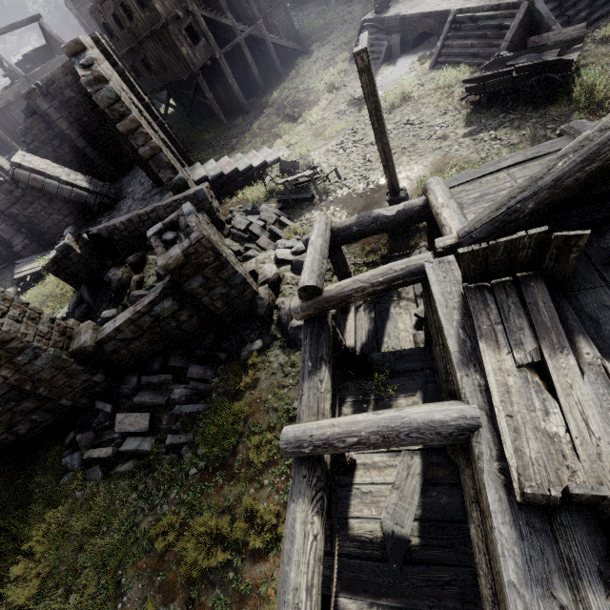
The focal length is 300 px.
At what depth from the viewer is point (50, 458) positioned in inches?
334

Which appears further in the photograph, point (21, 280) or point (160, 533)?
point (21, 280)

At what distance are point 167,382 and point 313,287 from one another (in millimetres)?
6050

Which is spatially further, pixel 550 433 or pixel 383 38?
pixel 383 38

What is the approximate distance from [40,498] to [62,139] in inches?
852

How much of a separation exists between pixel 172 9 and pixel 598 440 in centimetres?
2812

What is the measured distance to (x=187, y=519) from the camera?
6410mm

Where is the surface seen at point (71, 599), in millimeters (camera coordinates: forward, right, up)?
(6082, -4666, -5882)

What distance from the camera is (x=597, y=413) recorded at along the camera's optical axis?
8.02ft

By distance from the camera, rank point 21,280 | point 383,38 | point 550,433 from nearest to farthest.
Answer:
point 550,433 → point 21,280 → point 383,38

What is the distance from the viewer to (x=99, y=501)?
24.1 feet

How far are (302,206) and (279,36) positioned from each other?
20767 millimetres

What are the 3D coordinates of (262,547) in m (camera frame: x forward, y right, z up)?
(5.66, -0.79, -4.50)

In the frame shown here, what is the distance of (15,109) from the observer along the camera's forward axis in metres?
25.3

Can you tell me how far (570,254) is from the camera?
9.62 ft

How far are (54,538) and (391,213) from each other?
10524 millimetres

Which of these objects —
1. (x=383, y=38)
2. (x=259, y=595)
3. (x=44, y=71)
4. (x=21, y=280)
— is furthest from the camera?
(x=44, y=71)

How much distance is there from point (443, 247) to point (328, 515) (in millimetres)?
5278

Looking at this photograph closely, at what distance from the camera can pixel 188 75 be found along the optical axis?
21078 mm

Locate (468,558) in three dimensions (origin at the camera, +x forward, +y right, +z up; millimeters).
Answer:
(4461, 2391, -3701)

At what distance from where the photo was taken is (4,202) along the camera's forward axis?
54.5 ft

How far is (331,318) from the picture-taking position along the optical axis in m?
5.56

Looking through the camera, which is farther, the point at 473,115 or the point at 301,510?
the point at 473,115
